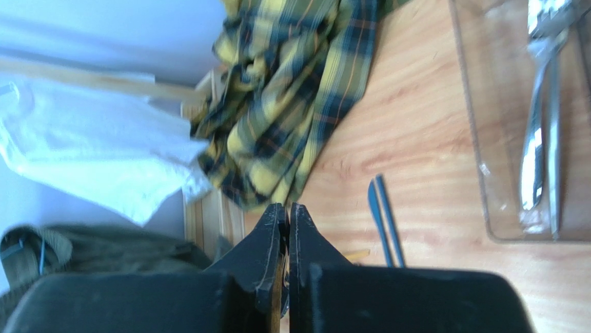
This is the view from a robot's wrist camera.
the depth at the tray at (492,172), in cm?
33.1 cm

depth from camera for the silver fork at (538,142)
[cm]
29.7 cm

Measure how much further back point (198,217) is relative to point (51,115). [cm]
24.1 cm

